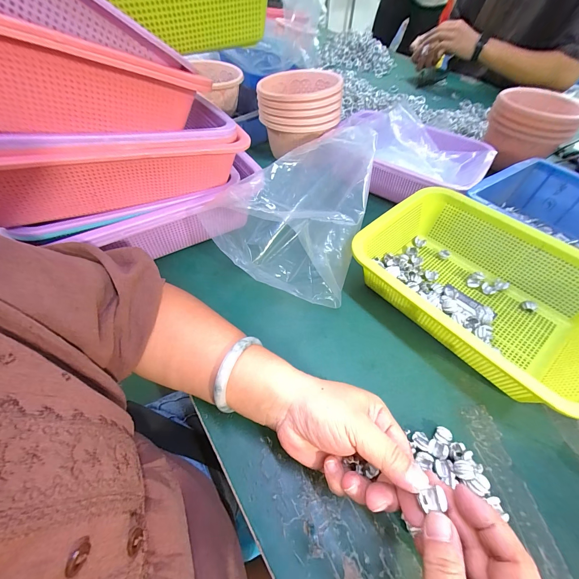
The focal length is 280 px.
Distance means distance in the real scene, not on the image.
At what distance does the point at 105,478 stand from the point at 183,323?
120 mm

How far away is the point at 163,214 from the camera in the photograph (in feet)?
1.07

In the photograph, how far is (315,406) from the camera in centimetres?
20.2

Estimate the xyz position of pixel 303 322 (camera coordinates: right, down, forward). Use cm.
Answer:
(1.7, 4.2, 34.8)

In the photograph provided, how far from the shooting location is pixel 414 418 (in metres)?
0.28

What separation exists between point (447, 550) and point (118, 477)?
19.7 cm

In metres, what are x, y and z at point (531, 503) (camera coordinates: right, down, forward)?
(0.209, 0.185, 0.241)

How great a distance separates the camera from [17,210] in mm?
263

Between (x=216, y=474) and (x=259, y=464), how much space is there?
0.536ft

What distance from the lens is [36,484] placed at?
5.21 inches

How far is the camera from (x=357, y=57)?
42.85 inches

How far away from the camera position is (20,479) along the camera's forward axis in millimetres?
129

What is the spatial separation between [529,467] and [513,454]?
0.01 m

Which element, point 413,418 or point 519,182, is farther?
point 519,182

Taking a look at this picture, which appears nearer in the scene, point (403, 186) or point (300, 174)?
point (300, 174)

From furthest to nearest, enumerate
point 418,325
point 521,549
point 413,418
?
point 418,325, point 413,418, point 521,549

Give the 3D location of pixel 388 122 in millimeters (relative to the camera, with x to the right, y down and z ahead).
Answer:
(205, -345, 578)

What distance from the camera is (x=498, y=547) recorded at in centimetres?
15.3

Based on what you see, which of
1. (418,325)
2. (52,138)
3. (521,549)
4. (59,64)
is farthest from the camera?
(418,325)

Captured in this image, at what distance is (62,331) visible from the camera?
190mm

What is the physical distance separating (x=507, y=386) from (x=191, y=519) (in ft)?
1.12

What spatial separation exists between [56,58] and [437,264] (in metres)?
0.45

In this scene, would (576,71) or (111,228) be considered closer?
(111,228)
